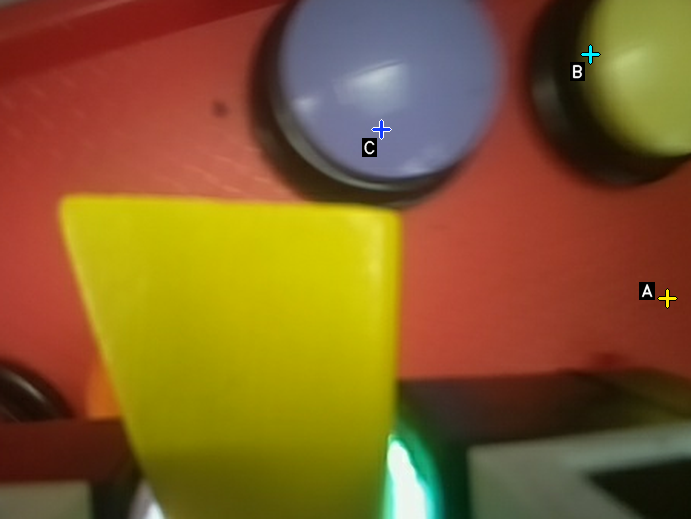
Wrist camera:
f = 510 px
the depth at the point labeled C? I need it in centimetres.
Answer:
around 15.9 centimeters
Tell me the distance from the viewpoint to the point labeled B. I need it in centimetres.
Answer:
around 18.0 centimeters
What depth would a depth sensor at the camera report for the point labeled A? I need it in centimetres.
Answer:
around 23.4 centimeters
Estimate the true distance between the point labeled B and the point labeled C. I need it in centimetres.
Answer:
around 8.2 centimeters
